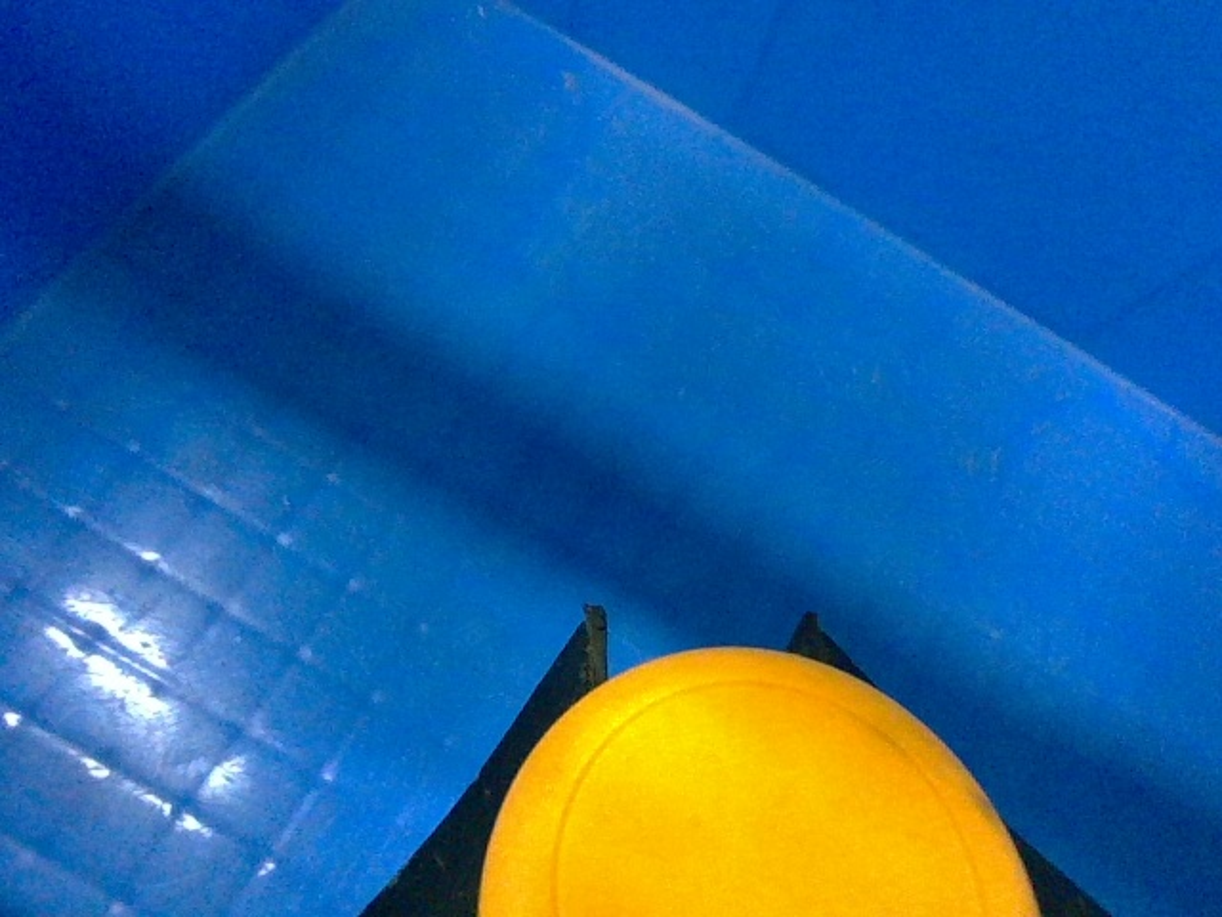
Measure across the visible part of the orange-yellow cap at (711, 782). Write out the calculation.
Actual size ~ 4.0 cm
Edge pixels: (514, 782), (976, 782)
Size in pixels = 976 - 514 = 462 px
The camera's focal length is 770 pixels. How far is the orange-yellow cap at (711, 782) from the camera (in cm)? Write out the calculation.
Depth = focal length * actual size / size in pixels = 770 * 4.0 / 462 = 6.7 cm
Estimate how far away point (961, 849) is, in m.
0.06
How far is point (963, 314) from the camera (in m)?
0.26
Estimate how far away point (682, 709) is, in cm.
6.8
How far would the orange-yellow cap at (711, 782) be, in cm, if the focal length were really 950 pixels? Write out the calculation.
Depth = focal length * actual size / size in pixels = 950 * 4.0 / 462 = 8.2 cm
